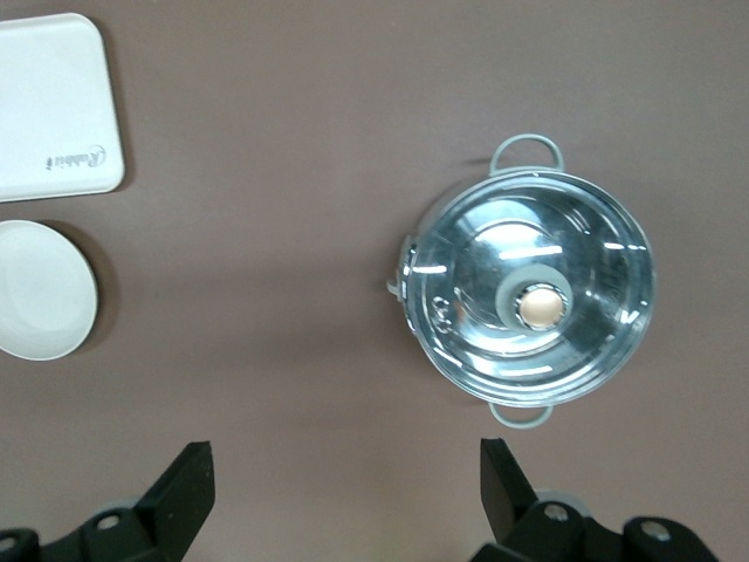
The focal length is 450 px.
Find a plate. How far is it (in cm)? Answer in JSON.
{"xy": [48, 283], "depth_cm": 63.9}
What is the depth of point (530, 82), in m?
0.535
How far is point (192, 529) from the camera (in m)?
0.130
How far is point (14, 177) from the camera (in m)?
0.614
